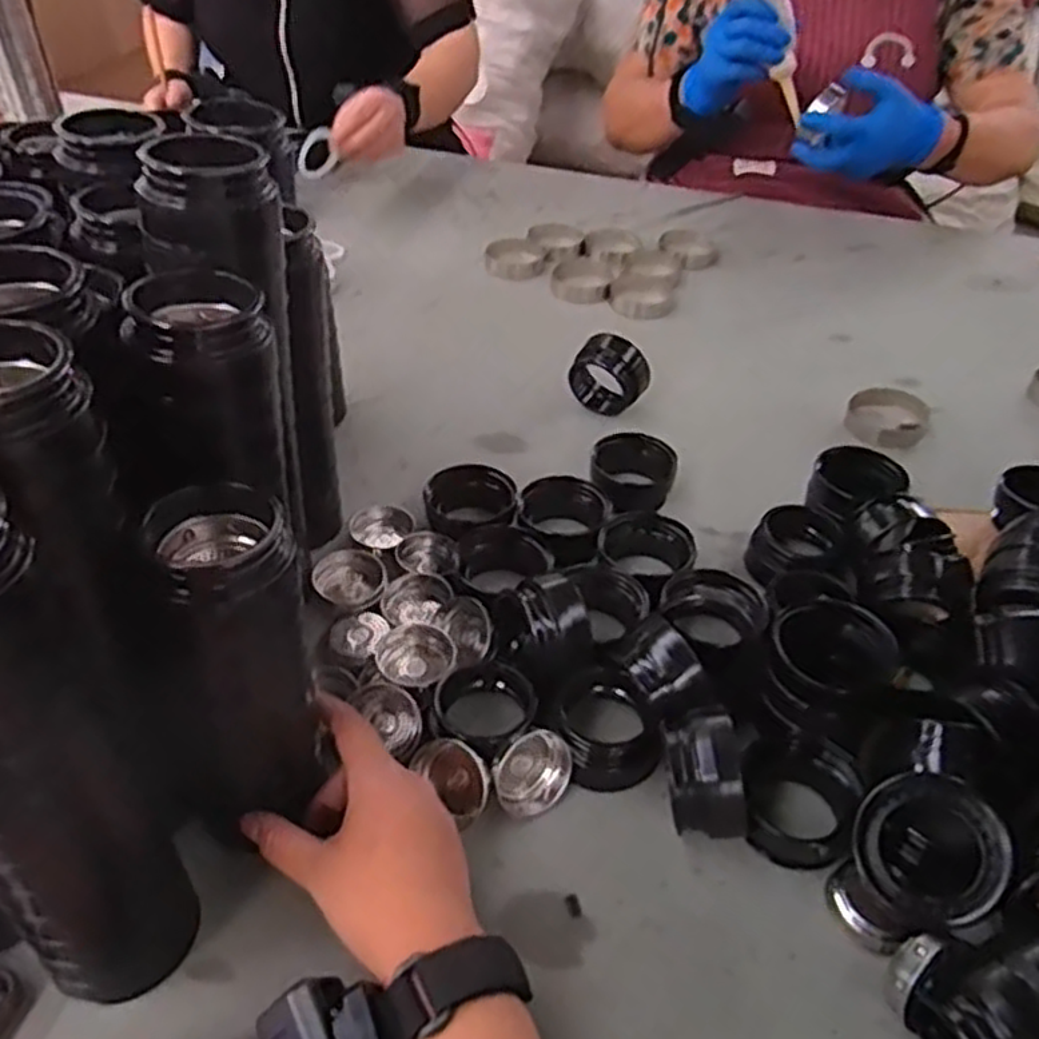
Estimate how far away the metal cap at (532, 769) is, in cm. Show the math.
Endpoints: (532, 730), (532, 818)
True size ≈ 4.6 cm
Apparent size = 818 - 730 = 88 px
Focal length ≈ 870 px
Depth = focal length × true size / apparent size = 870 × 4.6 / 88 = 45.5 cm
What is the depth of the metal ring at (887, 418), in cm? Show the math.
Endpoints: (844, 418), (930, 418)
True size ≈ 7.4 cm
Apparent size = 930 - 844 = 86 px
Depth = focal length × true size / apparent size = 870 × 7.4 / 86 = 74.9 cm
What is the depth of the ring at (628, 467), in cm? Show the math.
Endpoints: (590, 471), (677, 471)
True size ≈ 6.6 cm
Apparent size = 677 - 590 = 87 px
Depth = focal length × true size / apparent size = 870 × 6.6 / 87 = 66.0 cm
